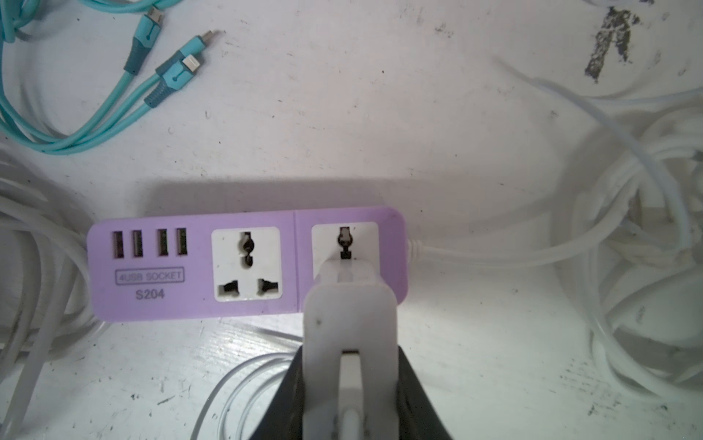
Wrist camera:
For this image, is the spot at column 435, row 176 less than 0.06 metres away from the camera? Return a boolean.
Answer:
false
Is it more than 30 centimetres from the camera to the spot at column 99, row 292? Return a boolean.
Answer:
false
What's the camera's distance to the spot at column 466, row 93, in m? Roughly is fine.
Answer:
0.15 metres
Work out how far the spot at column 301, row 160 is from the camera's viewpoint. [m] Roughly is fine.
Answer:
0.15 metres
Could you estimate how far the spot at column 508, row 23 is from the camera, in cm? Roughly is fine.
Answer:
15 centimetres
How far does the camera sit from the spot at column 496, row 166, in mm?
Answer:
155 millimetres
